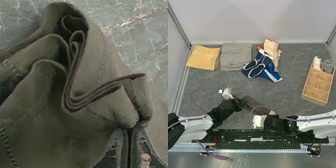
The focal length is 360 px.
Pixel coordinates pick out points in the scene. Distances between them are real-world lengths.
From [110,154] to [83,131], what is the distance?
0.047 metres

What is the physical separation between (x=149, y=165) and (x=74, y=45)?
0.083 metres

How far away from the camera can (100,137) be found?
0.513 feet

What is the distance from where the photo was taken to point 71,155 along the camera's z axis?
165mm

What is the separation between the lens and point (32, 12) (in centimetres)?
18.6

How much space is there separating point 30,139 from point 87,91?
0.105 ft

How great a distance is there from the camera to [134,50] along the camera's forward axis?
23.1 cm

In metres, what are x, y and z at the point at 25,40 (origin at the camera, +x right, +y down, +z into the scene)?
(-0.027, -0.021, 0.178)

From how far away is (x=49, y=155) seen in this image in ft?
0.532

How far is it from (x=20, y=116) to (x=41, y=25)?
51 mm

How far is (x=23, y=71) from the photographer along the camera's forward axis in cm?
16.2

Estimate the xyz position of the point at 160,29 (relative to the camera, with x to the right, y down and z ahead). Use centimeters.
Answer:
(5.5, -3.9, 25.0)

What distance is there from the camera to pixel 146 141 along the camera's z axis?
0.125 meters

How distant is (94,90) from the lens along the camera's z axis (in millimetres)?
148

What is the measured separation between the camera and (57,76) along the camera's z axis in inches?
6.37

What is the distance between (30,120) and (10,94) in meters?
0.014

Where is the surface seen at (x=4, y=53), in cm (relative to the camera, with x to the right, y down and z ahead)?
(-3.6, -1.4, 17.4)
